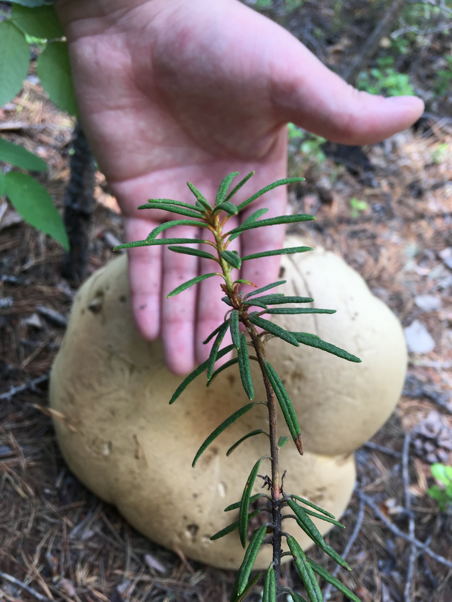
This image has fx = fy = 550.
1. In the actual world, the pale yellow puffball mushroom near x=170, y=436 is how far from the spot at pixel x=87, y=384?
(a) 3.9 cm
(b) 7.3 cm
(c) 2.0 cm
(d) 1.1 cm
b
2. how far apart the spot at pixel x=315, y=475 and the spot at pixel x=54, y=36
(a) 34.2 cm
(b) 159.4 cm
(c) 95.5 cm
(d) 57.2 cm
a
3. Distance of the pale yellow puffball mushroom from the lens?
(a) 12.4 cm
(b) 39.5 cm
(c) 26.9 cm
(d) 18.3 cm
b
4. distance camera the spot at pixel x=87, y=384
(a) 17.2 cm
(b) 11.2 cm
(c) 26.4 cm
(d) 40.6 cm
d
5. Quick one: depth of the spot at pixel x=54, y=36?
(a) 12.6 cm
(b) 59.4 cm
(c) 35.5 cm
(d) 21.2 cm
c
